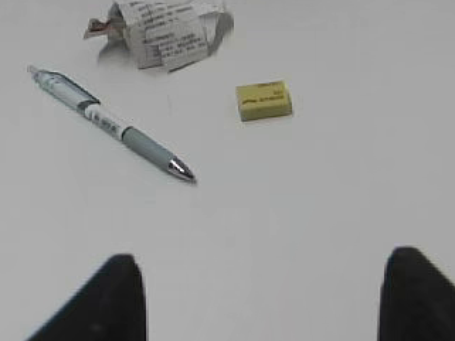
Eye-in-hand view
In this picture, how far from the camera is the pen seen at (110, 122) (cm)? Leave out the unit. 43.3
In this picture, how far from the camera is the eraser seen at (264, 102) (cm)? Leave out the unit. 43.8
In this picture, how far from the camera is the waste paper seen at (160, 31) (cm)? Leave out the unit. 45.5
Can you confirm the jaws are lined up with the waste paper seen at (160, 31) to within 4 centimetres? No
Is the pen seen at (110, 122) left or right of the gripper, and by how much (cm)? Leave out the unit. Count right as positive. -9.1
